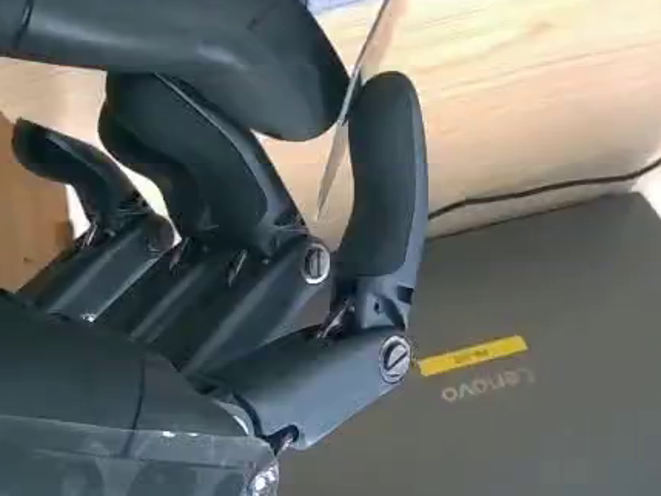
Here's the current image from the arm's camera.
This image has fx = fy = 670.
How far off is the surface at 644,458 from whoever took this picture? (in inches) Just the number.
15.4

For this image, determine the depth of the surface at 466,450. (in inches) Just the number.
16.1

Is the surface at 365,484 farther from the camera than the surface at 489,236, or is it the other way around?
surface at 489,236

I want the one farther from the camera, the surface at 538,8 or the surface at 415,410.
surface at 415,410

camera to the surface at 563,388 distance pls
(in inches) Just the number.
16.8

